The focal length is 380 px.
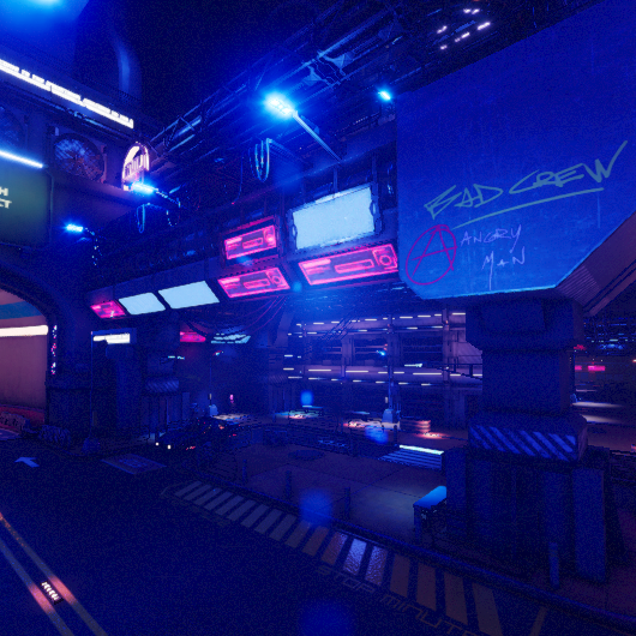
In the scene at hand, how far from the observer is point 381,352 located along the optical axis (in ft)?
106

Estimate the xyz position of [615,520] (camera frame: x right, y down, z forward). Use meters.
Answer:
(8.57, 5.89, 11.26)

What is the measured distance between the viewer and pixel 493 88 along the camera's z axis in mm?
10210

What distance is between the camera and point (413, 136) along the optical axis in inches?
453

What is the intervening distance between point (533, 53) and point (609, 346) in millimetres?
66240

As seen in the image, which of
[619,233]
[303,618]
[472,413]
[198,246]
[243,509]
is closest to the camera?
[303,618]

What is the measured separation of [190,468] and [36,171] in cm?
2199

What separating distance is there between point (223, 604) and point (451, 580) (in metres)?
5.98

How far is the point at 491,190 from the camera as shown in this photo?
1004 centimetres

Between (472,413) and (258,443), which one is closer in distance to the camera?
(258,443)

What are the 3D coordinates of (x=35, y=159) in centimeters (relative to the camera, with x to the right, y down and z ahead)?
(-2101, -1173, 2813)

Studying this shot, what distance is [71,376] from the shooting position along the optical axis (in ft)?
85.7

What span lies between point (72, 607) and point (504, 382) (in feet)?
43.6

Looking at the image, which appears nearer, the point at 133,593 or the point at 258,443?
the point at 133,593

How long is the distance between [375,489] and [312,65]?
21.9m

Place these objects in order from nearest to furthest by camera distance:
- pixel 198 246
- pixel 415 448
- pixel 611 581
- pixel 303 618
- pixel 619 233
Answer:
pixel 303 618 < pixel 619 233 < pixel 611 581 < pixel 198 246 < pixel 415 448

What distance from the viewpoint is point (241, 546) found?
11666 millimetres

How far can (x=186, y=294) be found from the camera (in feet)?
65.2

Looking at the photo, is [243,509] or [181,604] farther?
[243,509]

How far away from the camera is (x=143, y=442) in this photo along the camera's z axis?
24.7m

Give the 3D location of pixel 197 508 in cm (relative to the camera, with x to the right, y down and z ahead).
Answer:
(-476, 751, 1457)

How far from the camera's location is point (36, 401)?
3184 centimetres

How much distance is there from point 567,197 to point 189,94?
4925 cm
